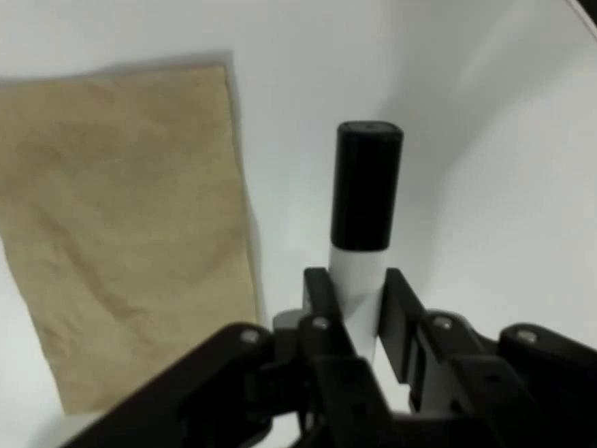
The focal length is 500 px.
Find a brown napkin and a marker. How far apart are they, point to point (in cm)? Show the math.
Brown napkin: pixel (97, 154), depth ~ 19.0 cm
Marker: pixel (369, 138), depth ~ 13.9 cm
Gap across the image ~ 9.3 cm
Depth gap = 19.0 - 13.9 = 5.1 cm
Straight-line distance = sqrt(gap across the image**2 + depth gap**2) = sqrt(9.3**2 + 5.1**2) = 10.6 cm
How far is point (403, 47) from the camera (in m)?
0.171
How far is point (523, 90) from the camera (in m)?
0.179
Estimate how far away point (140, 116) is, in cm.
18.2
